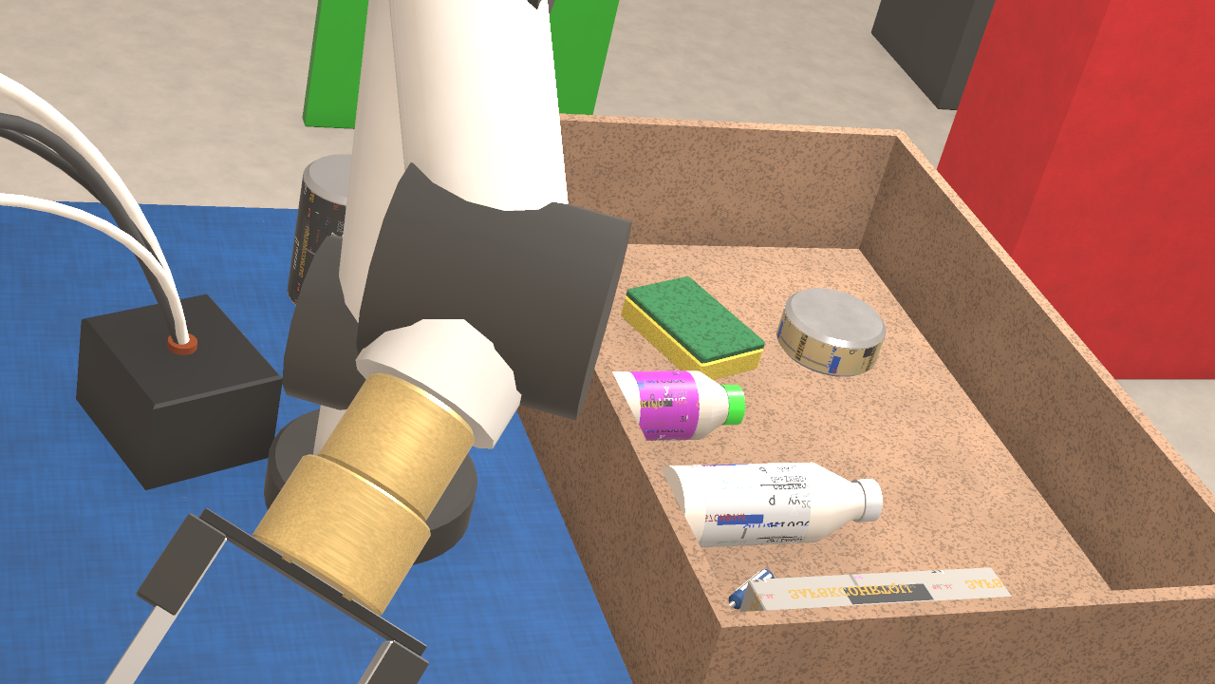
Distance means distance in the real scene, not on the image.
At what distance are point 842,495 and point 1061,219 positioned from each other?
2.06 meters

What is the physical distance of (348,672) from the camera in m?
1.10

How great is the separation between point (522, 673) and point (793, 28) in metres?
3.65

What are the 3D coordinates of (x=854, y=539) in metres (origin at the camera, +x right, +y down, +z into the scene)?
(0.176, 0.140, 1.314)

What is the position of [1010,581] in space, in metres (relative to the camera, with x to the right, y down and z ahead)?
(0.286, 0.170, 1.311)

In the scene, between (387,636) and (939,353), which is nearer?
(387,636)

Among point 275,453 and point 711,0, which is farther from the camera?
point 711,0

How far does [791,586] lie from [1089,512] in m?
0.34

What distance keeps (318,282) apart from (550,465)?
25.2 cm

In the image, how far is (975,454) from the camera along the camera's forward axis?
4.716 feet

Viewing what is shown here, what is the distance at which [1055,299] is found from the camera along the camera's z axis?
3.33m

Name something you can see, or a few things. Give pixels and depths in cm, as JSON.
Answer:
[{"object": "can", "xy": [831, 332], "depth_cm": 147.6}, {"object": "bottle", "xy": [769, 502], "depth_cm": 125.0}]

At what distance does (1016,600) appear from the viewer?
1.10m

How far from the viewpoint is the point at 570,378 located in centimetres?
89.9

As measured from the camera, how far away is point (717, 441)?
4.523ft

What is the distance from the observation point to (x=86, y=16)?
3845 millimetres

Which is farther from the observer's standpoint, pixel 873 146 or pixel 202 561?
pixel 873 146

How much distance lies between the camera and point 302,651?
1111 millimetres
